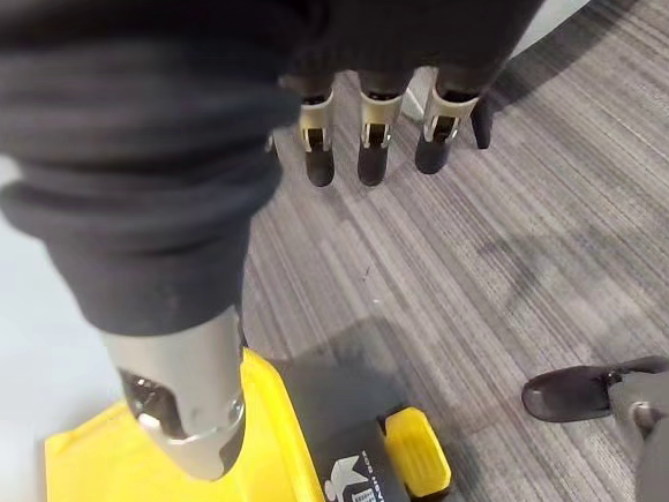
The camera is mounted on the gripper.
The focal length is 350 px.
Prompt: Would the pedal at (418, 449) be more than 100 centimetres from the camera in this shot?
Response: no

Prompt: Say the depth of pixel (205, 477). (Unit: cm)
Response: 9.7 centimetres

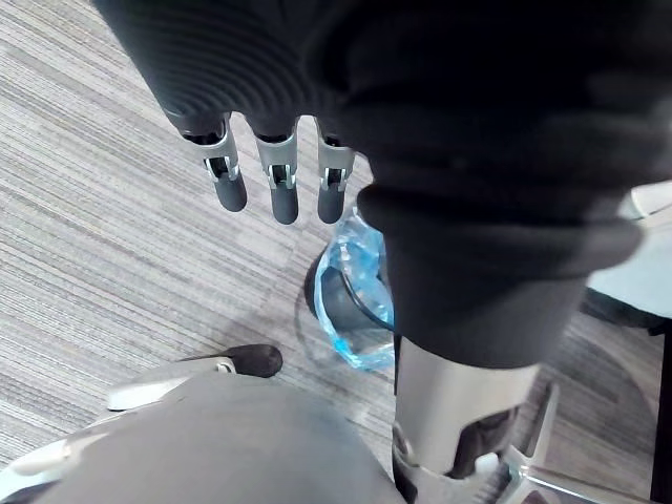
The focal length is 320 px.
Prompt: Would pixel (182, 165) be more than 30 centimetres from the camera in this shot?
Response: yes

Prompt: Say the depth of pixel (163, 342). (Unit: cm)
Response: 53.5 centimetres

